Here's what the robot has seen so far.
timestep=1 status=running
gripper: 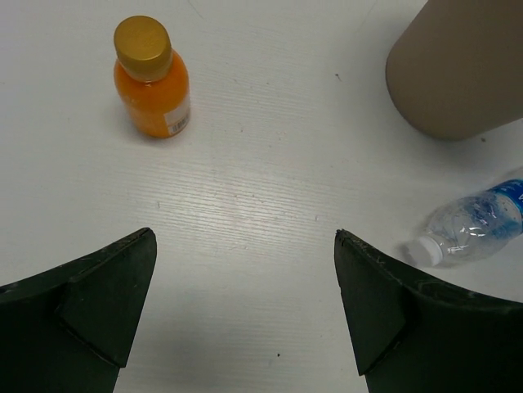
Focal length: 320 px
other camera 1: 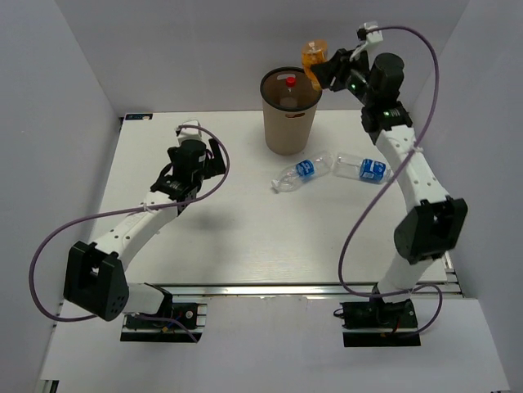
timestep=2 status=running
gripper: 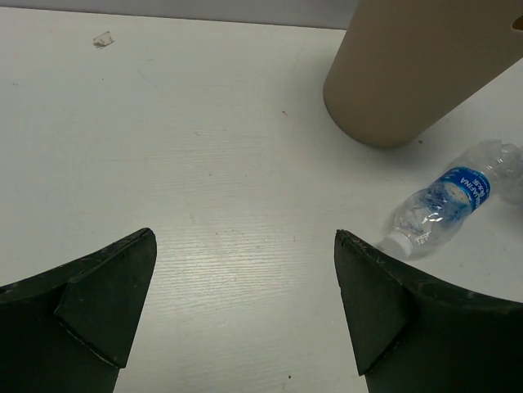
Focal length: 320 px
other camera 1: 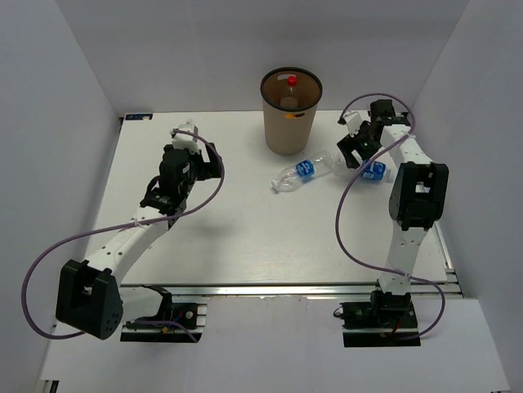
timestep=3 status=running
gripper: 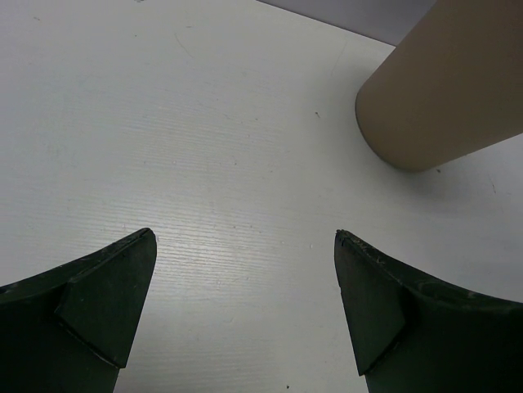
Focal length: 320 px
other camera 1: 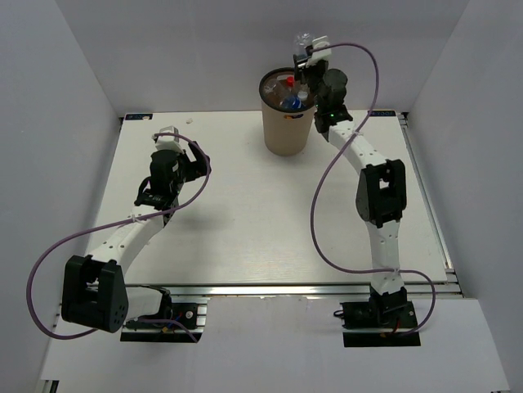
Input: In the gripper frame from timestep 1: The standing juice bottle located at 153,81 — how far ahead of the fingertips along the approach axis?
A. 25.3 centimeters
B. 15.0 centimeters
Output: B. 15.0 centimeters
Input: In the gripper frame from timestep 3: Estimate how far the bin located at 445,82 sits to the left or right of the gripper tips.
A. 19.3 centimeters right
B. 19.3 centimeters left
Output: A. 19.3 centimeters right
